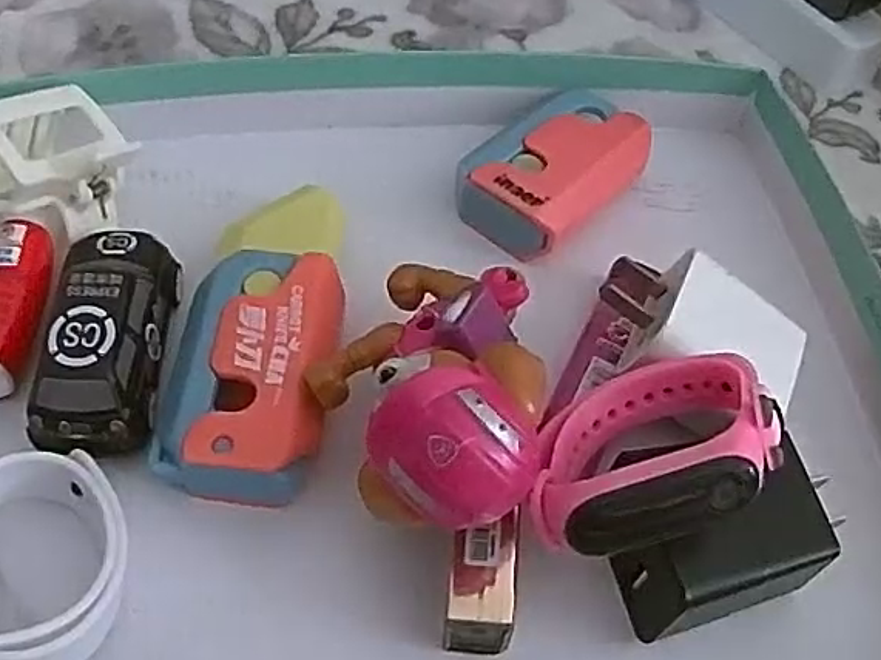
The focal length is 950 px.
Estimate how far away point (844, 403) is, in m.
0.265
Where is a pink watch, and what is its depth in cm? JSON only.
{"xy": [653, 463], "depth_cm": 19.8}
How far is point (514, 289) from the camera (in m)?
0.227
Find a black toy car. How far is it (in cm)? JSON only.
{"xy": [105, 363], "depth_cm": 23.2}
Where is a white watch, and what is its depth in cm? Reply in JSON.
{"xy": [22, 571], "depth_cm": 23.4}
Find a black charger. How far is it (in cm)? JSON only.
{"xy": [724, 575], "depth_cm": 20.4}
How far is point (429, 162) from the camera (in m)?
0.310
